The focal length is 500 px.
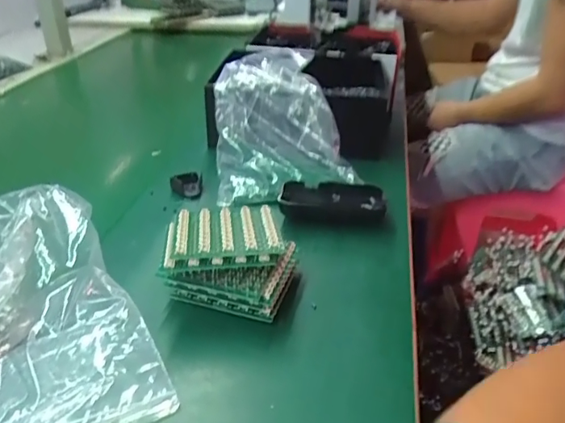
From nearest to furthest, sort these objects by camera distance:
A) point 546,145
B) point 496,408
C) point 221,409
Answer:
point 496,408, point 221,409, point 546,145

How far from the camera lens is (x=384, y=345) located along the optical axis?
409 mm

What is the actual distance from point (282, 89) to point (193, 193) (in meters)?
0.179

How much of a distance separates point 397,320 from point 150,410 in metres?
0.214

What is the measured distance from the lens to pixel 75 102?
1204 millimetres

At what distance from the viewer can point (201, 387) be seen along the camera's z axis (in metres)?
0.350

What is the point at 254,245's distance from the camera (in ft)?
1.291

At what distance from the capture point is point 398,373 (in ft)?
1.295

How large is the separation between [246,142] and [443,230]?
2.641 feet

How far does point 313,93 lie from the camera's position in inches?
24.41

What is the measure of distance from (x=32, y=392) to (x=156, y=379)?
81 mm

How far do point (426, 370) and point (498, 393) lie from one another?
0.562m

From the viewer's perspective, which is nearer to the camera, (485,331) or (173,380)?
(173,380)

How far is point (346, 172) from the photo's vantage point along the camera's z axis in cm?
58.1

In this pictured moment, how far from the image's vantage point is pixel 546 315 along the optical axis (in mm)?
792

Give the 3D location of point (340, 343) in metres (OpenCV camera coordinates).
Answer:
(0.046, 0.106, 0.403)

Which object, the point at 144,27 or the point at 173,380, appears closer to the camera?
the point at 173,380

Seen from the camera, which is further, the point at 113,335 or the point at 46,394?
the point at 113,335

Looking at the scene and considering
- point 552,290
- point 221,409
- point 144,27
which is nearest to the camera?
point 221,409

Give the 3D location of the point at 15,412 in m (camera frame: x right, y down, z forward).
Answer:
(-0.173, 0.130, 0.325)

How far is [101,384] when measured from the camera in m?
0.349

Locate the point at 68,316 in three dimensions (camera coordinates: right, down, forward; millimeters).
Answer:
(-163, 80, 380)

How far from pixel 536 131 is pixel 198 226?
0.979 m
